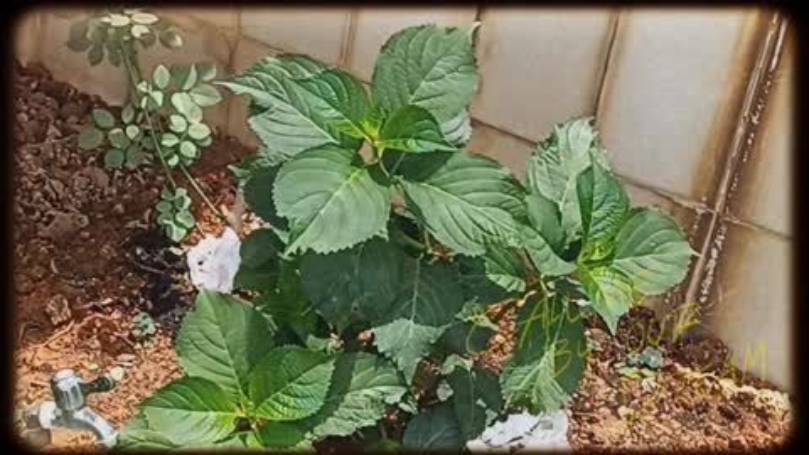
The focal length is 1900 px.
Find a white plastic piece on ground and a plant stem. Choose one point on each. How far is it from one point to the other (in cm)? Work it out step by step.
White plastic piece on ground: at (214, 262), depth ≈ 214.4 cm
Plant stem: at (157, 142), depth ≈ 246.7 cm
Gap across the image ≈ 18.3 cm
Depth gap = 246.7 - 214.4 = 32.3 cm
Straight-line distance = √(gap across the image² + depth gap²) = √(18.3² + 32.3²) = 37.1 cm
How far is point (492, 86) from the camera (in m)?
2.482
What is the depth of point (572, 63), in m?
2.417
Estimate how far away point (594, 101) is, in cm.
242.8
